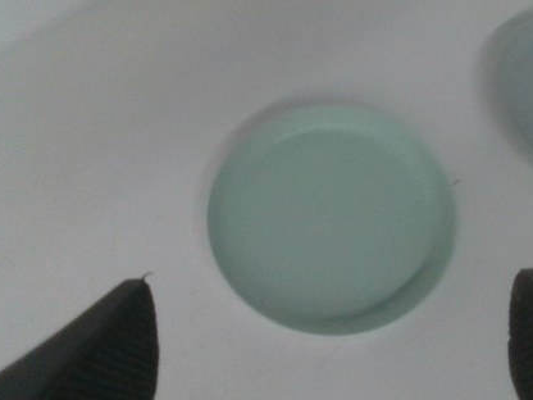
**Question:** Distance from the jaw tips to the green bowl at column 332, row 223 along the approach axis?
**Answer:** That'd be 301 mm.

